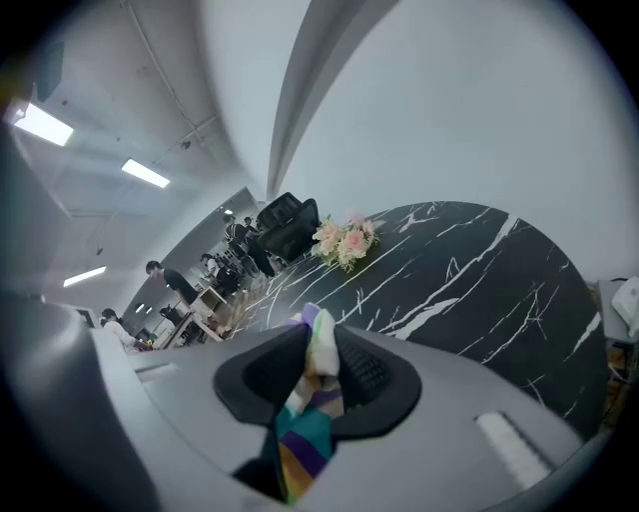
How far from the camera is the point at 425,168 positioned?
1.633 feet

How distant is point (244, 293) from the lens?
3.552 metres

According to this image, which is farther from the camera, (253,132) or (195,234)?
(195,234)

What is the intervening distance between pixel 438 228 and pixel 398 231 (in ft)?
0.324

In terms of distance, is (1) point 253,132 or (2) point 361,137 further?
(1) point 253,132

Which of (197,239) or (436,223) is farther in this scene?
(197,239)

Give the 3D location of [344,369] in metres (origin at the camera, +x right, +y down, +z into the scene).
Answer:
(0.014, 0.078, 0.084)

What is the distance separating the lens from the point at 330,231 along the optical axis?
1.241 feet

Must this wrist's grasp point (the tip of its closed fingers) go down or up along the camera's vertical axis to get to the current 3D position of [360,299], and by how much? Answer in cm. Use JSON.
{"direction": "down", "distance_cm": 3.1}

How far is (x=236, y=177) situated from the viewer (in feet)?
10.662

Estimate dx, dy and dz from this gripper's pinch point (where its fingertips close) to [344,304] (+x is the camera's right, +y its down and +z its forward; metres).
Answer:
(0.046, 0.044, 0.157)

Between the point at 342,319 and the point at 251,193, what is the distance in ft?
13.498

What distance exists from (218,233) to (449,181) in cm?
518.2

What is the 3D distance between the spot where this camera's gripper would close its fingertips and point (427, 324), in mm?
142

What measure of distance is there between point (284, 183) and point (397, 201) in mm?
1772

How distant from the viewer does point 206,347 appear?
2.13 inches

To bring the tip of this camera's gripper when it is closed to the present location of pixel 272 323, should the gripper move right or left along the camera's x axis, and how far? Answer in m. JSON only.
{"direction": "left", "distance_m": 0.122}

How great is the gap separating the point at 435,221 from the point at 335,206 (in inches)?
43.80

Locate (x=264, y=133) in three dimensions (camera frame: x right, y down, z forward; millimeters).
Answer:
(-520, -1032, 1075)

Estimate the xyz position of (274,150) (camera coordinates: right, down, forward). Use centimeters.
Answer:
(-47.6, -97.2, 126.1)

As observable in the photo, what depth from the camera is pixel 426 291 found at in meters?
0.183

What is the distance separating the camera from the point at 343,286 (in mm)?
309

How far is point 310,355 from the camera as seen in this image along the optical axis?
0.096 metres

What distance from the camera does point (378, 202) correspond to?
0.873m

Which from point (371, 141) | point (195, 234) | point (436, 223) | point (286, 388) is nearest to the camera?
point (286, 388)

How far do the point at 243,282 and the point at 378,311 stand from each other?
5.087 metres

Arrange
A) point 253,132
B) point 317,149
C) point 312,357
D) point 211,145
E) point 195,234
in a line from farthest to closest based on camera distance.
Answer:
point 195,234
point 211,145
point 253,132
point 317,149
point 312,357
